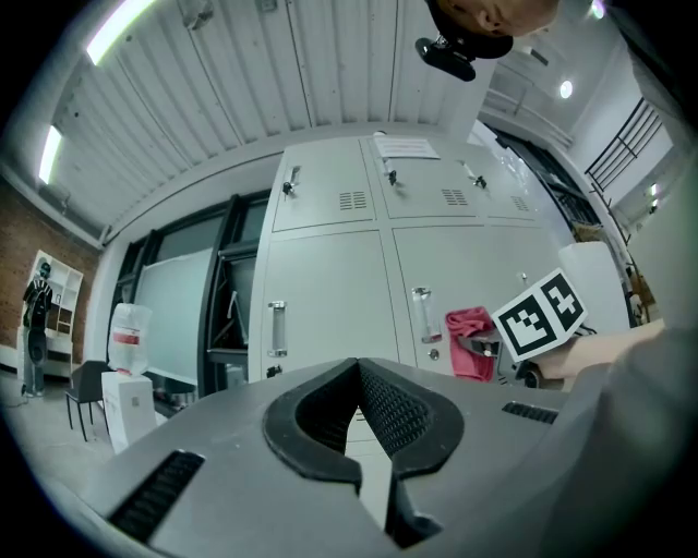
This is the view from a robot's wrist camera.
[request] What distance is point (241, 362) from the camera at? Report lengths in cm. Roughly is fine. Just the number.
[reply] 94
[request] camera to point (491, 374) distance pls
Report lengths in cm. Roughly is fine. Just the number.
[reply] 21
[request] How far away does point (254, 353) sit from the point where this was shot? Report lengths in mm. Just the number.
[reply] 284
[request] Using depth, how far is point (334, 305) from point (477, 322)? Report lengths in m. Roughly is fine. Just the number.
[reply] 0.25
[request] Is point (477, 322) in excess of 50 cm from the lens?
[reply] no
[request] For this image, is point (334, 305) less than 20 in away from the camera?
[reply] yes
